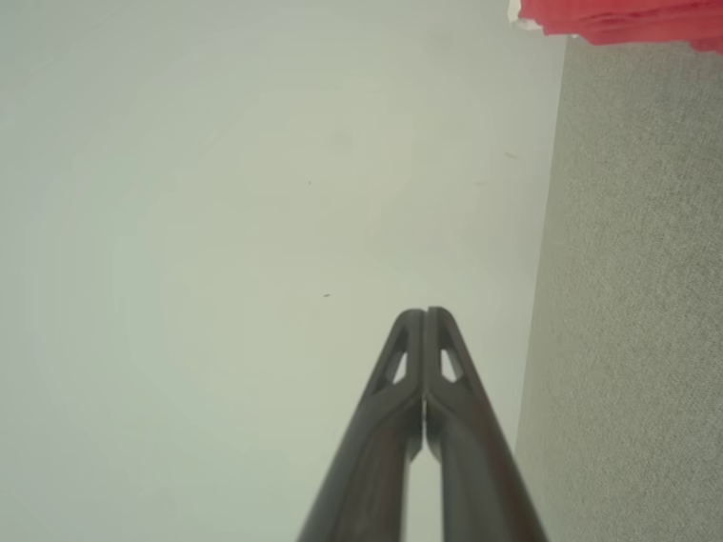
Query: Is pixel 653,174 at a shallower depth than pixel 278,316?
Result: yes
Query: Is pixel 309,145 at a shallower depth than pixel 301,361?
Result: yes
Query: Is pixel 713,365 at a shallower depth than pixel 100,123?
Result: yes
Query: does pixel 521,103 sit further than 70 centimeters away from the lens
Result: no
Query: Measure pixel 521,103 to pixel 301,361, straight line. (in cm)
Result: 42.7
